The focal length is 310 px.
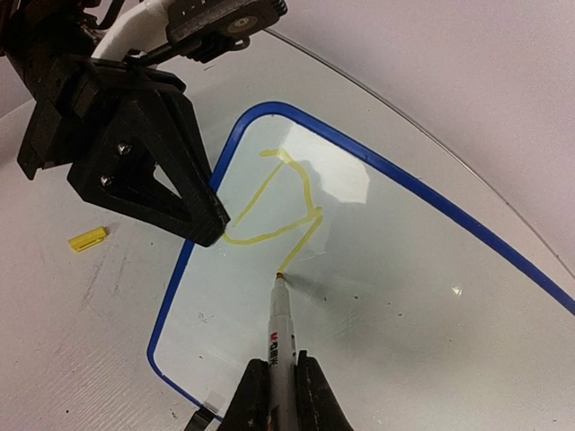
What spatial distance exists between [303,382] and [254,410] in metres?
0.02

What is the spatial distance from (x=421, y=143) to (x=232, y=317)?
0.43 meters

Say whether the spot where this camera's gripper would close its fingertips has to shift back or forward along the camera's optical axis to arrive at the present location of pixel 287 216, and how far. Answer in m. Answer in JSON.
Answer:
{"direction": "forward", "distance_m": 0.045}

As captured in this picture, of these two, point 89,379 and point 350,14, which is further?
point 350,14

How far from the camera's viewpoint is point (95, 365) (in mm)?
218

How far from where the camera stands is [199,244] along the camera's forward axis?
5.99 inches

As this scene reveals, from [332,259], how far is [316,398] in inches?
2.97

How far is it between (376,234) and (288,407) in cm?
8.1

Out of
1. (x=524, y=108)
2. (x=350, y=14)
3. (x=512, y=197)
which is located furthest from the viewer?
(x=350, y=14)

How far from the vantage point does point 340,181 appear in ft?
0.42

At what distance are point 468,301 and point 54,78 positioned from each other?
8.17 inches

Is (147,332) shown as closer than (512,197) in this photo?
Yes

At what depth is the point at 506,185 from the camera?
446 millimetres

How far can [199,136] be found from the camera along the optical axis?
15.8 cm

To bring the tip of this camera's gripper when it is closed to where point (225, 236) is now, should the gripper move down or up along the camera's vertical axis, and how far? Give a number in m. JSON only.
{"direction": "up", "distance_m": 0.041}

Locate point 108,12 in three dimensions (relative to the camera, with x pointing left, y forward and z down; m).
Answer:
(0.094, 0.126, -0.113)

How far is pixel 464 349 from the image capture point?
0.13 m

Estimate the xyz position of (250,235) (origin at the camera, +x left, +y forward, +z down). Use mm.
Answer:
(14, 147, 9)

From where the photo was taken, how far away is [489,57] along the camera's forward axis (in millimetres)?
353

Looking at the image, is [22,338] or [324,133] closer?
[324,133]

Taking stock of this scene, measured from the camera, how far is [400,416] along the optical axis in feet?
0.50

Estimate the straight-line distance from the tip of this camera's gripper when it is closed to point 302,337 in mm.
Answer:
63

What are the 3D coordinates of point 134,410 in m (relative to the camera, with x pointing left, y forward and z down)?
(0.123, 0.206, 0.163)

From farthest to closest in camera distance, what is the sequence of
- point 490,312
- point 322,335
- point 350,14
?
point 350,14 → point 322,335 → point 490,312

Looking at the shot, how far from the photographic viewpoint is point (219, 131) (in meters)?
0.39

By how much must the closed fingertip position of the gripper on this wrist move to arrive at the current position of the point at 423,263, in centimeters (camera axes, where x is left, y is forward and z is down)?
(-6.0, 3.0, -3.1)

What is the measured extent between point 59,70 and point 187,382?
209 mm
